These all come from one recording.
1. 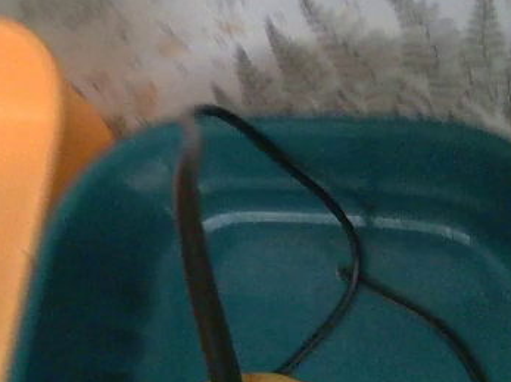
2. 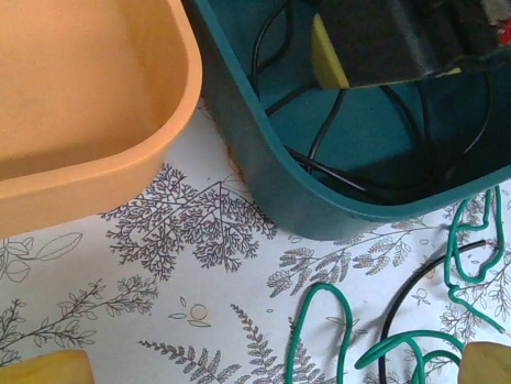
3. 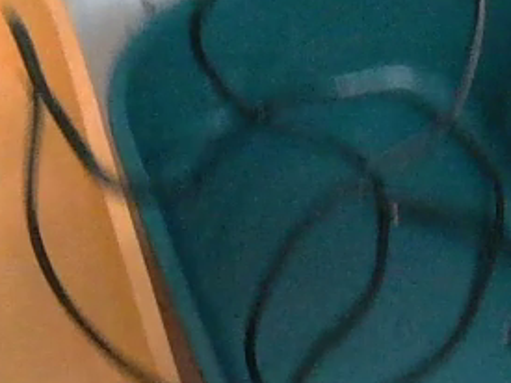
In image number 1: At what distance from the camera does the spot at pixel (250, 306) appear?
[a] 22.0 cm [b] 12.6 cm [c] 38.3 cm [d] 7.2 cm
a

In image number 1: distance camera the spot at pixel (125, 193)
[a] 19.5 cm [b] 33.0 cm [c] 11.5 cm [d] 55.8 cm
a

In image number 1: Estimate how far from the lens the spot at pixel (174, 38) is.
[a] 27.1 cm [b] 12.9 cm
a

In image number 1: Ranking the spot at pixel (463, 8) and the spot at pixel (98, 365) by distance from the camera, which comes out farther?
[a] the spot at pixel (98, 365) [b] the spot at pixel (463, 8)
b

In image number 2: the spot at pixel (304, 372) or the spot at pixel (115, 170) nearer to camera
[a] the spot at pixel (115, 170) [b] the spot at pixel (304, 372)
a

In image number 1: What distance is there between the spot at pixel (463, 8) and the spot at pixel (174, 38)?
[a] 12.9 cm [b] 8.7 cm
a

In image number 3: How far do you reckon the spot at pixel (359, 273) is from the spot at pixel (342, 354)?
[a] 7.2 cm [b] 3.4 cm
b

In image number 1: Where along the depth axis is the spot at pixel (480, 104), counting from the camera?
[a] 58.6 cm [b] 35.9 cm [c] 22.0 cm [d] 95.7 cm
c

